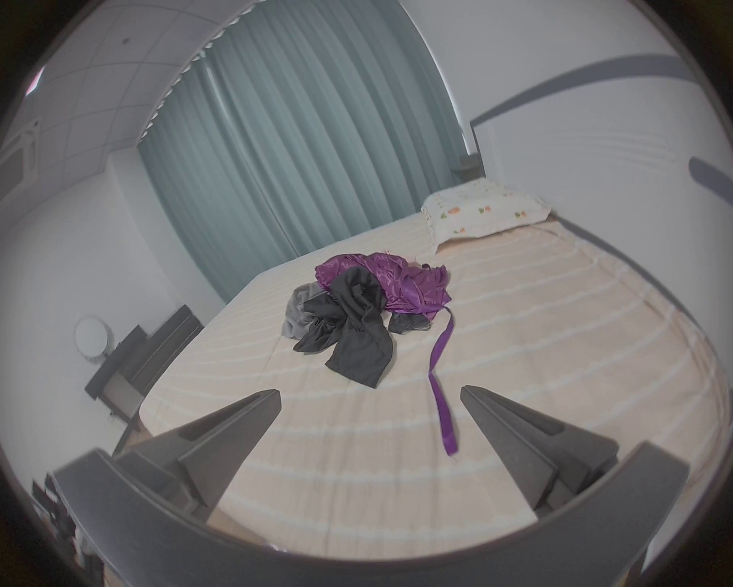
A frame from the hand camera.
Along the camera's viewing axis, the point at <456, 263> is five hundred forty-six millimetres out.
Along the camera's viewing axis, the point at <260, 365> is five hundred thirty-one millimetres out.
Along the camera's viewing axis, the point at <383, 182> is one thousand four hundred ten millimetres out.
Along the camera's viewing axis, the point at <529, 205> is five hundred twenty-five millimetres out.
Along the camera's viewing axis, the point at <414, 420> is two hundred fifty-nine millimetres out.
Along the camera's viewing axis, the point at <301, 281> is one thousand eight millimetres out.
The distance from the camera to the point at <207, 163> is one thousand four hundred twenty-nine millimetres.
